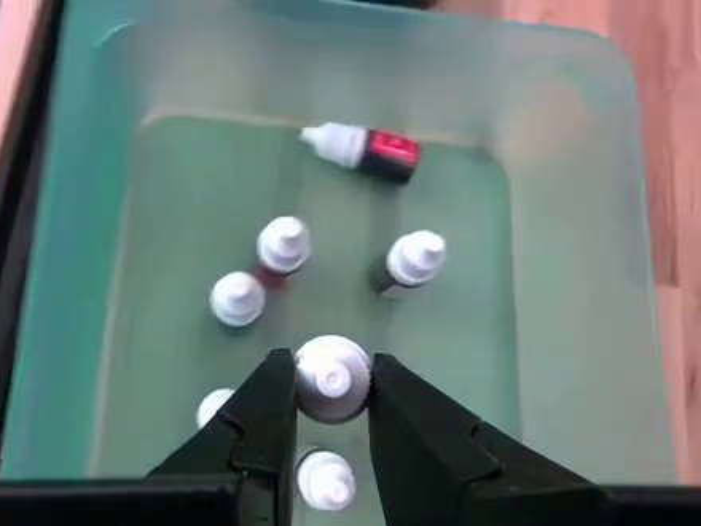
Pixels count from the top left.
The real-world width of the white cap at (238, 292) is close to 17 millimetres.
